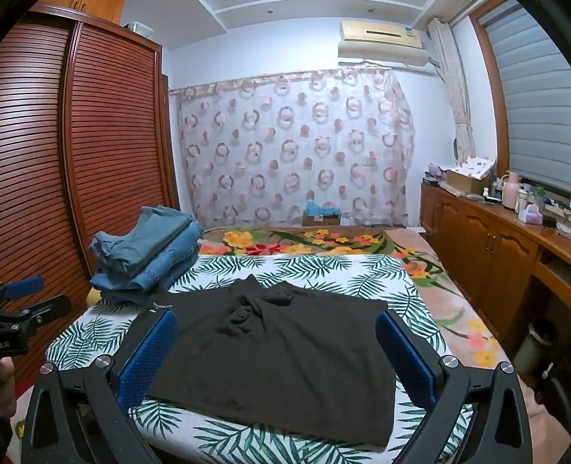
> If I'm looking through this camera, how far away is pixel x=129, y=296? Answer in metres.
Roughly 0.334 metres.
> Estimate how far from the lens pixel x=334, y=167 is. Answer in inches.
Roughly 80.3 inches.
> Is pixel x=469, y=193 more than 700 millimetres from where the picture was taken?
Yes.
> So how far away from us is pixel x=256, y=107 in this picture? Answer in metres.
Roughly 1.971 metres.
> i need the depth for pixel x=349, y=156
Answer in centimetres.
Roughly 198.4 centimetres.
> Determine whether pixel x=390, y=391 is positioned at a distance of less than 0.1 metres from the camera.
No.
